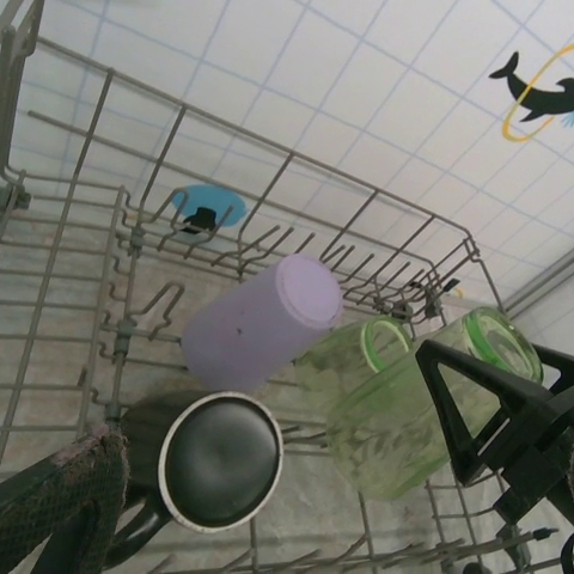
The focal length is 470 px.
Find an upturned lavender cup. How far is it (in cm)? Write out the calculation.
Position in the image: (262, 321)
Opposite edges: (238, 286), (287, 364)
Apparent size = sqrt((287 - 238)^2 + (364 - 286)^2) = 92 px
Physical size ≈ 7.1 cm
Distance = focal length * physical size / apparent size = 470 * 7.1 / 92 = 36.3 cm
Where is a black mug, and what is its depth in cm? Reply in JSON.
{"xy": [218, 460], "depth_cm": 27.2}
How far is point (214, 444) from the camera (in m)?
0.273
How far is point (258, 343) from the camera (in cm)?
34.5
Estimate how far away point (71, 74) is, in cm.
40.1
